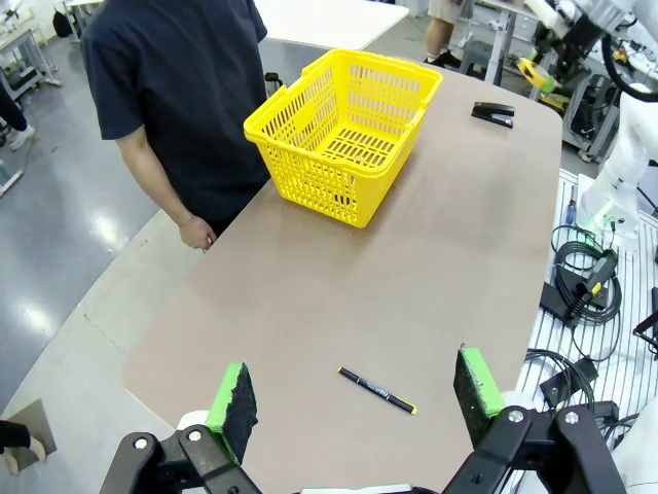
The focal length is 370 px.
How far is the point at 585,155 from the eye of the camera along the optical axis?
2.087 m

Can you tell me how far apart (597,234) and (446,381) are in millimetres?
698

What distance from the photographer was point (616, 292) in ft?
2.453

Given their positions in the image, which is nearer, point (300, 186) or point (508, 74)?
point (300, 186)

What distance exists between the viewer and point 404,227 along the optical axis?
699mm

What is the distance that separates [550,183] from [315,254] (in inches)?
23.11

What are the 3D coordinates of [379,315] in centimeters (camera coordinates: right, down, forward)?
(8.5, 10.6, 60.3)

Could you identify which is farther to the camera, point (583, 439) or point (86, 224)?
point (86, 224)

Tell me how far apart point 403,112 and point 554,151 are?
0.436m

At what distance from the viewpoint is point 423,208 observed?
0.726 m

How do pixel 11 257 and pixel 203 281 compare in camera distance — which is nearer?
pixel 203 281

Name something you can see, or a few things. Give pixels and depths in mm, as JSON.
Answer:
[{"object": "counter", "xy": [432, 258], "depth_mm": 662}]

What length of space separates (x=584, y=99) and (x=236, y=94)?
8.663ft

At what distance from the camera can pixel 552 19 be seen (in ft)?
1.358

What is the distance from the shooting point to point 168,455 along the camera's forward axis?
0.286ft

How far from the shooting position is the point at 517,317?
1.937ft

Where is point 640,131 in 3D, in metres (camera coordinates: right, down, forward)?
(0.757, -0.291, 0.638)

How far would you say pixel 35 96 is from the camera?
9.613ft
